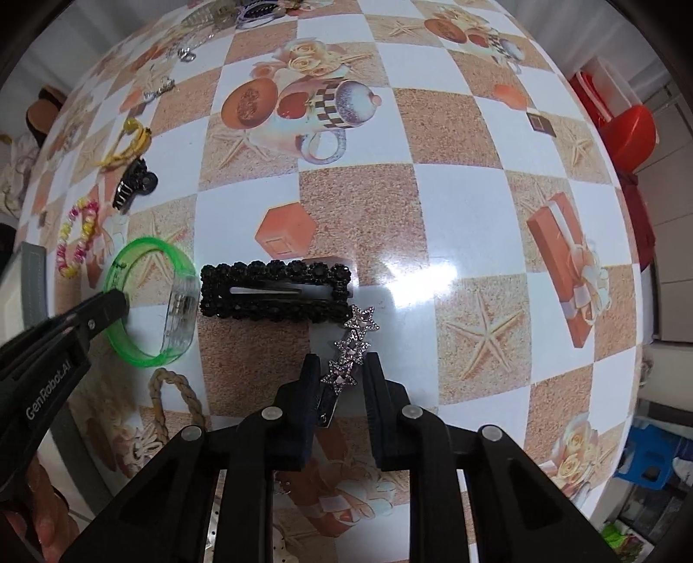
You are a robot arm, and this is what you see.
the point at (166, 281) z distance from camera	13 cm
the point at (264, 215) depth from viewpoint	13 cm
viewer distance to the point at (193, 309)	13 cm
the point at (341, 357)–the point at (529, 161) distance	17 cm
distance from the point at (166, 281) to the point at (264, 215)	7 cm
